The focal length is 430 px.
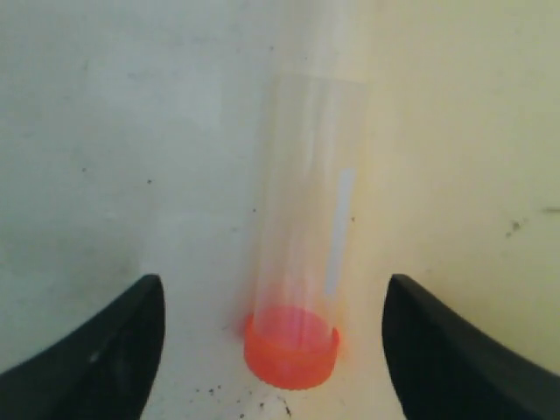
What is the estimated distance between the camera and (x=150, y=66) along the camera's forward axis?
12.3 centimetres

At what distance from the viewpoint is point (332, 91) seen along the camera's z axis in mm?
151

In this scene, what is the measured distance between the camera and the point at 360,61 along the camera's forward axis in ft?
0.500

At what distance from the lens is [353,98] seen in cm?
15.6

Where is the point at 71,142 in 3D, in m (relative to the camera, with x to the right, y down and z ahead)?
(-0.057, -0.014, 0.120)

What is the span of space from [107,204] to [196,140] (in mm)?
33

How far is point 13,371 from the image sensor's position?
0.235ft

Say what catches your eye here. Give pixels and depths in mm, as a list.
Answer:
- orange-capped tube (306, 201): 161 mm

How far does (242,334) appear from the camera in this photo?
0.167 meters

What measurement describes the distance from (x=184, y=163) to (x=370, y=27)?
0.259 ft

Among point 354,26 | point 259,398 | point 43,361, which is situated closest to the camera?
point 43,361

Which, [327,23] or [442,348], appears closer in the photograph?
[442,348]

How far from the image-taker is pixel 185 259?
0.146 metres

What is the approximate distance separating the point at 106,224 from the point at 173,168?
2.6 centimetres

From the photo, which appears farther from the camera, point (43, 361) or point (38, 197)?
point (38, 197)

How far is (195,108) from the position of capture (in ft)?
0.433

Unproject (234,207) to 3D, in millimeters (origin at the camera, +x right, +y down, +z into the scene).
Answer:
(-15, 6, 148)

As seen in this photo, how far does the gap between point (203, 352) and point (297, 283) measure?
0.044 metres
